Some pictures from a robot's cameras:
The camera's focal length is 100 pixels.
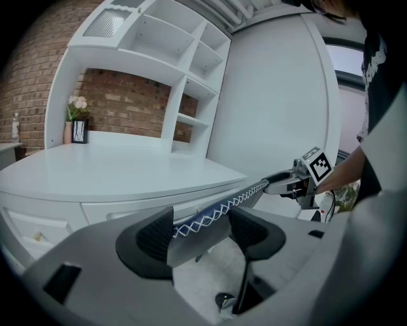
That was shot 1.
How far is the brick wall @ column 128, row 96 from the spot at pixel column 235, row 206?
around 34.7 inches

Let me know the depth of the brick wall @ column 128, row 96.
around 20.1 inches

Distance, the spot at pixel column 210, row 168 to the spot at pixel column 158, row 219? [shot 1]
around 17.4 inches

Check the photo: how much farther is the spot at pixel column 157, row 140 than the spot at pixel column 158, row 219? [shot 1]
around 24.7 inches

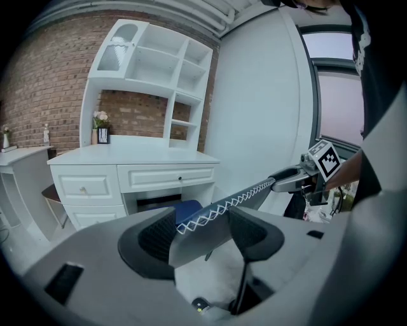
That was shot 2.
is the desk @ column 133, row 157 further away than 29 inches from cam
no

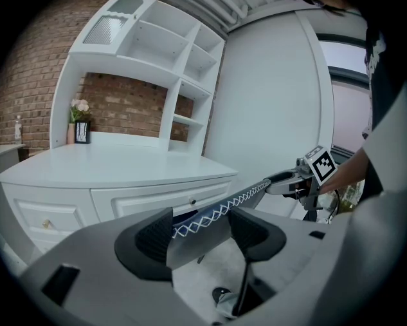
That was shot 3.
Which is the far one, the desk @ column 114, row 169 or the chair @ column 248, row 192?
the desk

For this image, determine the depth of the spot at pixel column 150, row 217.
around 2.4 inches

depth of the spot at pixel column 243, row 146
around 32.5 inches

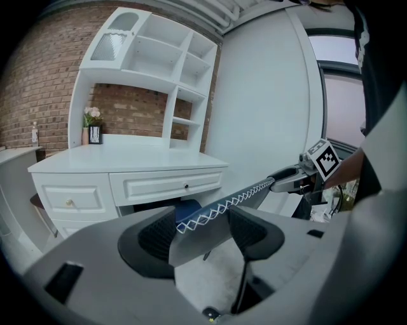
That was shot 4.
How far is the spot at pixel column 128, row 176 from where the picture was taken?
around 11.4 inches

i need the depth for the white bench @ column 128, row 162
around 13.0 inches

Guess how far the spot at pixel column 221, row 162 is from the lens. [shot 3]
around 39.9 inches

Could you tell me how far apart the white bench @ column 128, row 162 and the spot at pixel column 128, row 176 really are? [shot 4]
around 2.9 inches

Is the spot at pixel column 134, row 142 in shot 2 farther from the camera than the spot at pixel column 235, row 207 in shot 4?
yes

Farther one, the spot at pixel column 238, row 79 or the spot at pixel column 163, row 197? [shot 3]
the spot at pixel column 238, row 79

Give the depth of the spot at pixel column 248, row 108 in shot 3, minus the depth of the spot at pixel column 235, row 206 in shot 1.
26.8 inches

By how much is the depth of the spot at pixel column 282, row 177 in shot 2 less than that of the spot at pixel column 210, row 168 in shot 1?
10.1 inches

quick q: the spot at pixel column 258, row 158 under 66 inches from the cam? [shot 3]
yes

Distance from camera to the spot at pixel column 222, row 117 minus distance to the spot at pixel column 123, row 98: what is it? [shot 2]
around 15.0 inches

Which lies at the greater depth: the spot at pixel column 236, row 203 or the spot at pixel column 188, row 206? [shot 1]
the spot at pixel column 188, row 206

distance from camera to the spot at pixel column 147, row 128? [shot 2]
around 35.4 inches

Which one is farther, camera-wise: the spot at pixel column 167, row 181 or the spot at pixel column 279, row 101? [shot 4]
the spot at pixel column 279, row 101

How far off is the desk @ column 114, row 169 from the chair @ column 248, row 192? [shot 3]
around 13.8 inches

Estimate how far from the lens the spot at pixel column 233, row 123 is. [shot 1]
around 35.2 inches

